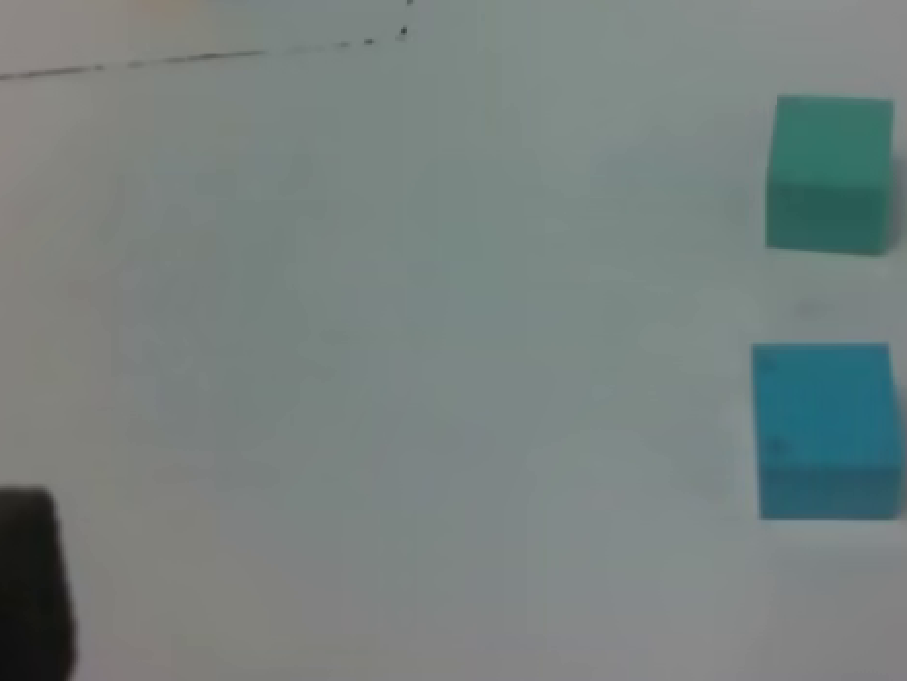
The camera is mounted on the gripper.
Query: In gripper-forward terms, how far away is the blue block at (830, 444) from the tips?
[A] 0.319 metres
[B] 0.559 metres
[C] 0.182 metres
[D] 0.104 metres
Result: C
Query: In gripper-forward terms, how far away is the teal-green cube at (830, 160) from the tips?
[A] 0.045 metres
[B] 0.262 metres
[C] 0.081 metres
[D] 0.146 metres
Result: B
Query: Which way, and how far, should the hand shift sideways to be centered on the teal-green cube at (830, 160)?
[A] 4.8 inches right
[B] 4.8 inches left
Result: A
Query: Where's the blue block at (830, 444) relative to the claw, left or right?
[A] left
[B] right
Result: B
